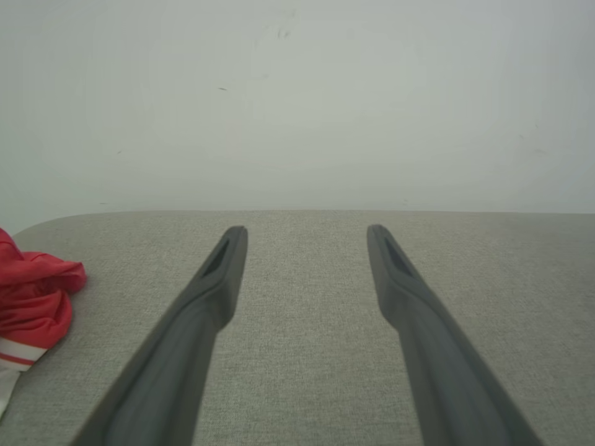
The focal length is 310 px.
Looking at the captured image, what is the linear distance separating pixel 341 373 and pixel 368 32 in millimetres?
521

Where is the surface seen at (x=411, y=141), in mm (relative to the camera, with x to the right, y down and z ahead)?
(226, -163, 585)

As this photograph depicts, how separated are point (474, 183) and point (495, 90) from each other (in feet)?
0.622

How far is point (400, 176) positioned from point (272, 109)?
0.290m

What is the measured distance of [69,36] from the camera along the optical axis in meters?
0.492

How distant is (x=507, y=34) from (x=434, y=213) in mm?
358

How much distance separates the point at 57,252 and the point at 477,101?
711 millimetres

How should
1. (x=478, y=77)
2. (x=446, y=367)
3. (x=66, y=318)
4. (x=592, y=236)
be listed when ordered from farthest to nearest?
(x=478, y=77) → (x=592, y=236) → (x=66, y=318) → (x=446, y=367)

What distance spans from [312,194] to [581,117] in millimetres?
584

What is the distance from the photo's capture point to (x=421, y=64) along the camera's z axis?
1.700ft

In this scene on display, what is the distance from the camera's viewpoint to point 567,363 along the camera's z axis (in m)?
0.228

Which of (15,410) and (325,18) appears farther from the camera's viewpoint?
(325,18)

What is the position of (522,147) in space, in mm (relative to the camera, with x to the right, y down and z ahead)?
(472, -158, 594)

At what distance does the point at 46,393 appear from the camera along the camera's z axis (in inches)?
8.55

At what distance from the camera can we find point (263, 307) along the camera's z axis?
284 millimetres

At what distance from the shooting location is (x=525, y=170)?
0.618m

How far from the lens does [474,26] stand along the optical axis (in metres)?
0.490

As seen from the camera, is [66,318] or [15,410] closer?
[15,410]

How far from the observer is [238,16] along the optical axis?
19.00 inches

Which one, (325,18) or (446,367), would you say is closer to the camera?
(446,367)

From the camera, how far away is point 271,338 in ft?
0.833

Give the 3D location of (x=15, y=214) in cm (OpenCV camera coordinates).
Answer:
(-59.1, -1.7, 64.7)

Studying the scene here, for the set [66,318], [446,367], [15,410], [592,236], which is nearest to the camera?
[446,367]
